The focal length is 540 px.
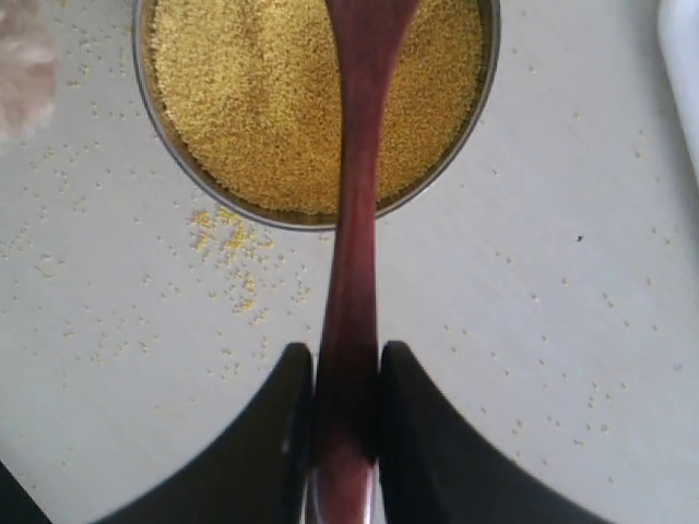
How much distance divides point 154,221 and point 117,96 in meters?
0.069

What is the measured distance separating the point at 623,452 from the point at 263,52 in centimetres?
25.4

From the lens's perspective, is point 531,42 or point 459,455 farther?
point 531,42

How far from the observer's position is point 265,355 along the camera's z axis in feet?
0.972

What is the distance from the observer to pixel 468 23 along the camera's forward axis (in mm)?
207

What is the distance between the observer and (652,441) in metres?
0.265

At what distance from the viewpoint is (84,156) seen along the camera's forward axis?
298mm

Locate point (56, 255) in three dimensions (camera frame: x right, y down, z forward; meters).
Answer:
(-0.167, 0.010, 0.311)

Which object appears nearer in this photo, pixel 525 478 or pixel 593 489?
pixel 525 478

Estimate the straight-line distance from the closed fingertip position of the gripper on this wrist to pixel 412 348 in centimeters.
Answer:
16.6

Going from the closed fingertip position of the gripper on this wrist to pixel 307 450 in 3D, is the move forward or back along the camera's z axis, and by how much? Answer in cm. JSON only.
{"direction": "back", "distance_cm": 2.3}

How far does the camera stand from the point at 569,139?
250 millimetres

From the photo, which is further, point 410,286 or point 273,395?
point 410,286

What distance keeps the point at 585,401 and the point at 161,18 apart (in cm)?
26.1

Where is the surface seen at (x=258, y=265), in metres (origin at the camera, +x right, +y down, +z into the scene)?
(-0.048, 0.014, 0.289)

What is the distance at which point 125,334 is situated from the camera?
0.311 metres

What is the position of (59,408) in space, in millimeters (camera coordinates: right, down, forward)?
(-173, 102, 326)

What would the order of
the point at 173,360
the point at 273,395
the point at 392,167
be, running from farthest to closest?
the point at 173,360 > the point at 392,167 > the point at 273,395

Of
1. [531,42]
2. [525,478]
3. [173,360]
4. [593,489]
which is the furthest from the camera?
[173,360]

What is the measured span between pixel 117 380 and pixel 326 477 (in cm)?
25.7

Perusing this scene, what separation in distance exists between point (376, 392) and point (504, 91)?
0.191 meters

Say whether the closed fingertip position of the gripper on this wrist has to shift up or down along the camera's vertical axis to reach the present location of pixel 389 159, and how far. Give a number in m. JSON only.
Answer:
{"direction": "up", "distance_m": 0.065}

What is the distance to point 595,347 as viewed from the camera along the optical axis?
0.263 meters

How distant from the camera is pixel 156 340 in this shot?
0.307m

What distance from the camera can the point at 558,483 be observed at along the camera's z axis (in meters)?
0.276

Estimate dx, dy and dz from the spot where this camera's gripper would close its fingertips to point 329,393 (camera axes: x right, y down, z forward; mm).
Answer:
(-3, -3, -20)

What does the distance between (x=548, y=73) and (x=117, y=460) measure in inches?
12.53
